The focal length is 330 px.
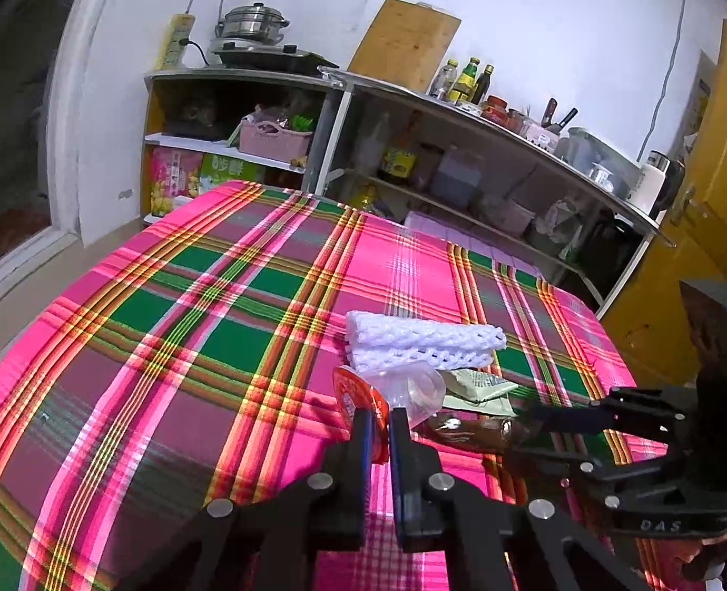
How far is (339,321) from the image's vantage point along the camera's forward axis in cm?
23.7

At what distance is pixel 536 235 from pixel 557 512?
1249 mm

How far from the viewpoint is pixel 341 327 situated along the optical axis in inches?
9.10

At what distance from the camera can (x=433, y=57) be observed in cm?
96.8

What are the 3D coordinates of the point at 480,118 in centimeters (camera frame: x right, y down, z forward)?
(29.3, -47.3, 72.0)

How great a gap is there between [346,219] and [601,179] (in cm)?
83.4

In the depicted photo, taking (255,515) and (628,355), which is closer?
(255,515)

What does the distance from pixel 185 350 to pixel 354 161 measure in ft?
3.559

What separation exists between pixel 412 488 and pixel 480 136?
4.186 feet

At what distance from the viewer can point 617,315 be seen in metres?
0.985

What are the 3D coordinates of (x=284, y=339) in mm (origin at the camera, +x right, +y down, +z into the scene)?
(-51, 28, 206)

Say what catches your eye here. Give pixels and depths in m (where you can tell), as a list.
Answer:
- peeled orange foil lid (360,402)
- plaid tablecloth (186,333): 0.183 m

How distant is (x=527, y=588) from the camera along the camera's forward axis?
4.3cm

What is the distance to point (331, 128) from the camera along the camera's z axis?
829 millimetres

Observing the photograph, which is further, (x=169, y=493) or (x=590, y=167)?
(x=590, y=167)

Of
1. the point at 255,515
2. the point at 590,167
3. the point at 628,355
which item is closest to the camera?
the point at 255,515

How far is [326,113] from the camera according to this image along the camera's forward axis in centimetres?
78.8

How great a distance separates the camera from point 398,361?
19.2cm
